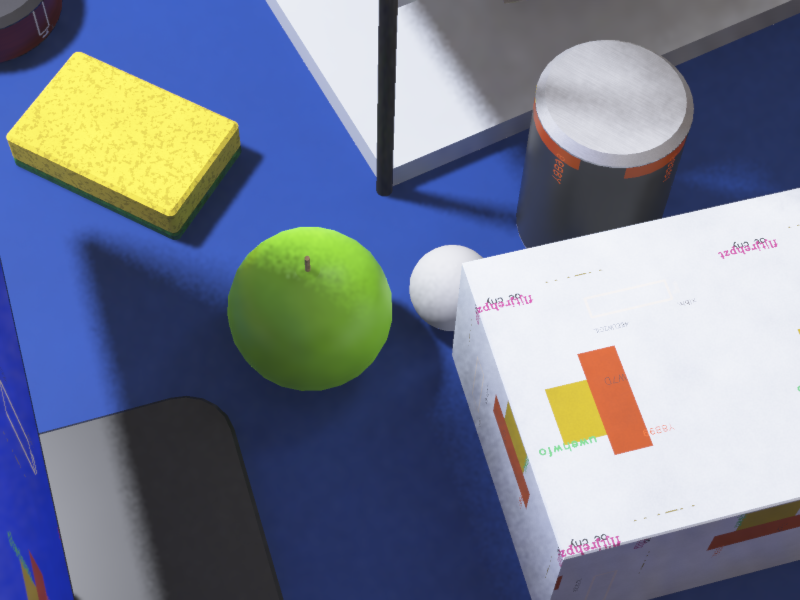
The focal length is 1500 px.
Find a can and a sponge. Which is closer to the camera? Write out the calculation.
Can: pixel (602, 142), depth: about 68.4 cm
Sponge: pixel (125, 144), depth: about 78.1 cm
Depths: 68.4 < 78.1
Closer: can
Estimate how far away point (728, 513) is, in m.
0.617
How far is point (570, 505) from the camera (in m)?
0.617
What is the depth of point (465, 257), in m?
0.733
